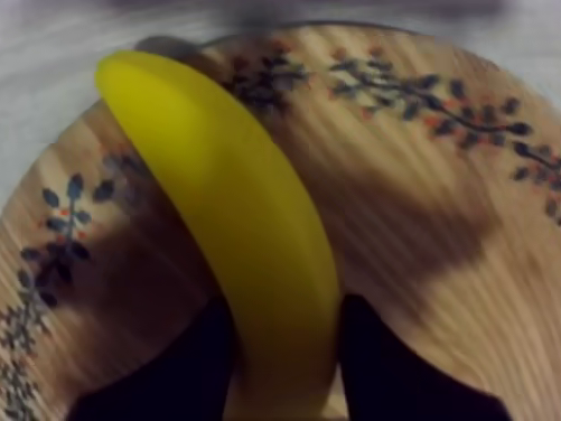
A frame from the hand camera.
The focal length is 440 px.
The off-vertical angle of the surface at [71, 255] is 83°.
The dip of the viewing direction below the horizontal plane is 75°.
